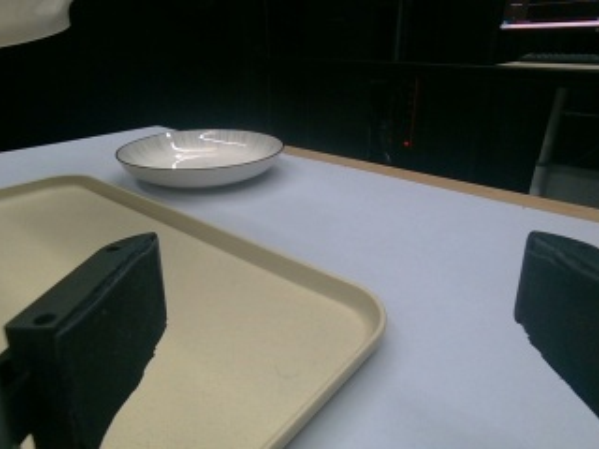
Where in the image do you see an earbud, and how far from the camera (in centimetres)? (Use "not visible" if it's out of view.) not visible
Determine whether the point at (x=403, y=238) is positioned farther from the camera than the point at (x=2, y=195). Return a boolean. false
Check: the point at (x=504, y=51) nearer than 200 centimetres to camera? Return a boolean. true
Between the point at (x=534, y=253) and the plate near (x=197, y=156), which is further from where the shot was taken? (Use "not visible" if it's out of view.) the plate near (x=197, y=156)
